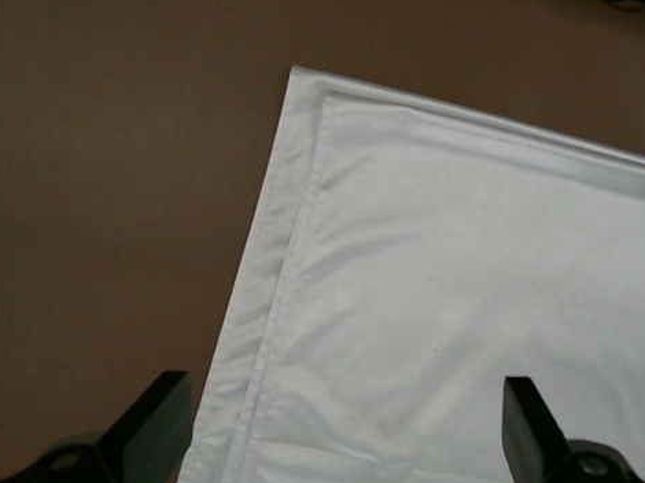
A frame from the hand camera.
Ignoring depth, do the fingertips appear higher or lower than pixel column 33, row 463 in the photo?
higher
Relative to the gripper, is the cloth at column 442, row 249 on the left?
nope
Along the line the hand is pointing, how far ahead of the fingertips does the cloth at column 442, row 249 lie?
approx. 374 mm
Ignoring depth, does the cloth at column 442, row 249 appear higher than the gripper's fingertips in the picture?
yep
